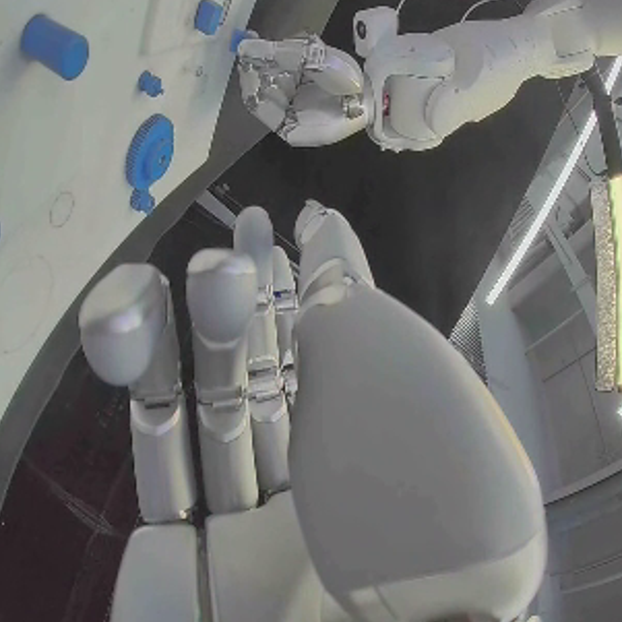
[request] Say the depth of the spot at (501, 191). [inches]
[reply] Approx. 42.7 inches
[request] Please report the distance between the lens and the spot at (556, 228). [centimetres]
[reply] Approx. 196.2 centimetres
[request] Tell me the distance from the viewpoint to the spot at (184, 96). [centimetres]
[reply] Approx. 25.4 centimetres
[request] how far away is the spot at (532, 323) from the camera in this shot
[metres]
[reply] Approx. 2.457 metres
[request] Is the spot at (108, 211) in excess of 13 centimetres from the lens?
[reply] Yes
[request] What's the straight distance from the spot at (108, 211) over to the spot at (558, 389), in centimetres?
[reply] Approx. 356.7 centimetres
